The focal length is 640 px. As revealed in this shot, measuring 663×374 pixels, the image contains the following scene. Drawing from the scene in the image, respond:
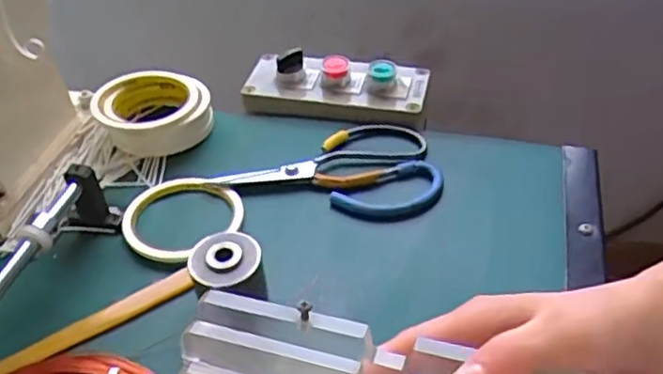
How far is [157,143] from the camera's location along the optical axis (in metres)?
0.558

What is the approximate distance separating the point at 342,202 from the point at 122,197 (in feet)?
0.610

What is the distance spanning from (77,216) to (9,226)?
0.169ft

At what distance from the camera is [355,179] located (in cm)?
53.8

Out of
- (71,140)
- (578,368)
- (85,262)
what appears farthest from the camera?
(71,140)

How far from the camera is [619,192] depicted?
1325 mm

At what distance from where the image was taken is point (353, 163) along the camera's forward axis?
1.828 ft

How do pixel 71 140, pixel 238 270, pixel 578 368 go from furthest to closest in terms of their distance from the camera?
pixel 71 140 > pixel 238 270 > pixel 578 368

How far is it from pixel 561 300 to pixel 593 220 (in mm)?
221

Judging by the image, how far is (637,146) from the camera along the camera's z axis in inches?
47.80

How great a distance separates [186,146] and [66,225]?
0.397 feet

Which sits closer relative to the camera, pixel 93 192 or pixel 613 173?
pixel 93 192

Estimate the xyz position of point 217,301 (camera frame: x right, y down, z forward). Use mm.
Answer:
(-55, 55, 309)

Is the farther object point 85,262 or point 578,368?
point 85,262

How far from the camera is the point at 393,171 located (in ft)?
1.808

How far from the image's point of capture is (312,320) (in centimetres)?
29.6

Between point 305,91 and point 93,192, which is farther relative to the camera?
point 305,91

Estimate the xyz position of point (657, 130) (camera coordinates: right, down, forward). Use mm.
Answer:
(610, -106, 1193)

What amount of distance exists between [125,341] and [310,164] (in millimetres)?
209

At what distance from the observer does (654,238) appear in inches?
55.66

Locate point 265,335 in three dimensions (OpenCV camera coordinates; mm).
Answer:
(-30, 67, 291)

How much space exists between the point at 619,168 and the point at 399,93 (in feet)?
2.746

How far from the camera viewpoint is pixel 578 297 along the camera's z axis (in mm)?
298
